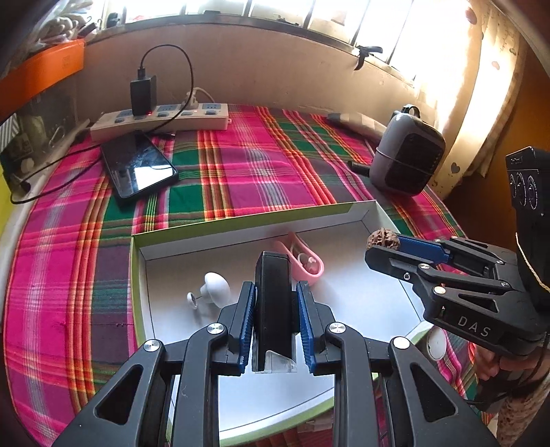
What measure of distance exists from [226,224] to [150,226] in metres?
0.082

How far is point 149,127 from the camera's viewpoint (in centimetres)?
26.5

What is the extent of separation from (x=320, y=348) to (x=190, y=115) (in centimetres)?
34.8

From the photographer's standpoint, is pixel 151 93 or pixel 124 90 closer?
pixel 151 93

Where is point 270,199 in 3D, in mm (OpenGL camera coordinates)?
(-5, 38, -230)

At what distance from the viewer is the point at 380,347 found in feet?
0.219

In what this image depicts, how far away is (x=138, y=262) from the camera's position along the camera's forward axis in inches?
5.06

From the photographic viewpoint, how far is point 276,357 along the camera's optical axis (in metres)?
0.086

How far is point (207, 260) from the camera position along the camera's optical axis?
0.548 feet

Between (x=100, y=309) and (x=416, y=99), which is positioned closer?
(x=100, y=309)

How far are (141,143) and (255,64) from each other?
0.317 metres

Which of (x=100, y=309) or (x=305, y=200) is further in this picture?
(x=305, y=200)

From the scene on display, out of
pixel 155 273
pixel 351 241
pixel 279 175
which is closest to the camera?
pixel 155 273

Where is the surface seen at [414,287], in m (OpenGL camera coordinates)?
(0.087, -0.033, -0.108)

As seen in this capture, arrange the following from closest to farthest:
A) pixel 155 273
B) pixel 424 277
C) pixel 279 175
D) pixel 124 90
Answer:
pixel 424 277 < pixel 155 273 < pixel 279 175 < pixel 124 90

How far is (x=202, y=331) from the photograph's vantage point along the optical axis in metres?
0.074

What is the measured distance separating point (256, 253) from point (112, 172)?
0.202 meters

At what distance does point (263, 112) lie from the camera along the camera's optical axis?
15.83 inches

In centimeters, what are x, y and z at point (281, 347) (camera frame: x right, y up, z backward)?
(0.3, -5.3, -8.9)

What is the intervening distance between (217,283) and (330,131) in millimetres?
414

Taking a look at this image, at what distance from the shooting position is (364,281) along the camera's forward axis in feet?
0.623

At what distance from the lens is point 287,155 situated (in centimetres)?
30.2

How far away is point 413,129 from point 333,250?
20.6 cm
